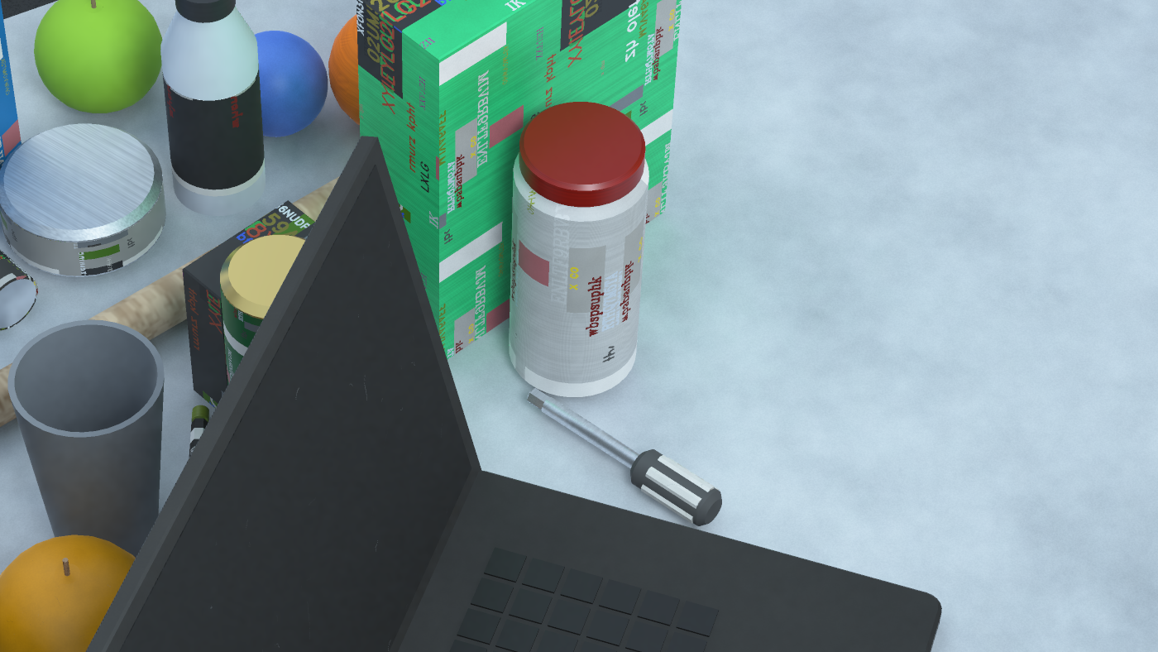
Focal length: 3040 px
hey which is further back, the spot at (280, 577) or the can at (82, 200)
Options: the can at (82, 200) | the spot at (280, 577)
the can at (82, 200)
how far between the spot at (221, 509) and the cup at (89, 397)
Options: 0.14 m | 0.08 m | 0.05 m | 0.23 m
0.23 m
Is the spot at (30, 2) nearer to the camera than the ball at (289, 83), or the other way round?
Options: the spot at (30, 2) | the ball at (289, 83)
the ball at (289, 83)
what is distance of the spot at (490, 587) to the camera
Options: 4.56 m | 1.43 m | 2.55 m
1.43 m
